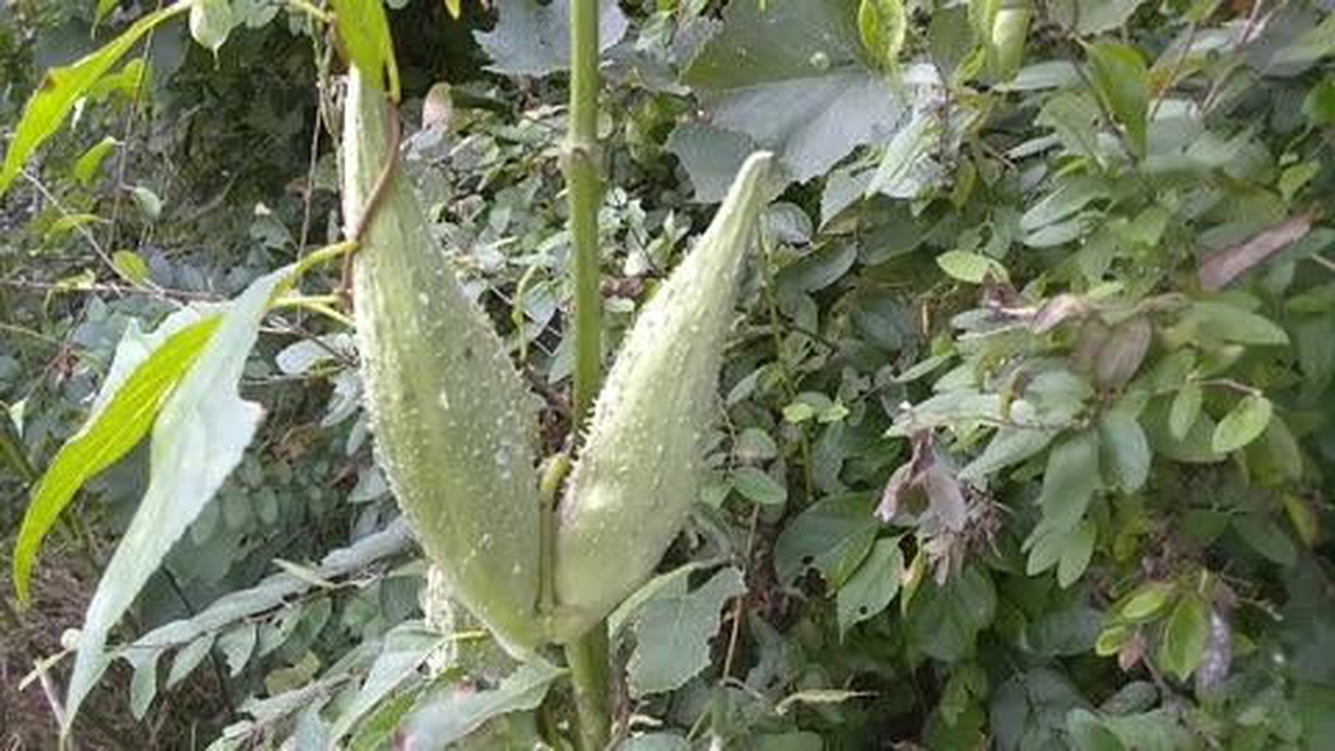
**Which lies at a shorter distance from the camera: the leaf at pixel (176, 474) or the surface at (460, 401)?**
The leaf at pixel (176, 474)

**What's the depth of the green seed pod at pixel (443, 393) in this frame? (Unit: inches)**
Approximately 15.4 in

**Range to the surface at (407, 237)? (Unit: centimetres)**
Approximately 38.7 cm

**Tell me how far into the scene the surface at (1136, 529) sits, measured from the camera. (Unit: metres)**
Approximately 0.446 m

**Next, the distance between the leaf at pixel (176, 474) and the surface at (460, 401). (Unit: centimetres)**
Approximately 7.2 cm

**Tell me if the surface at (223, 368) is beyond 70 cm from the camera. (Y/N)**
N

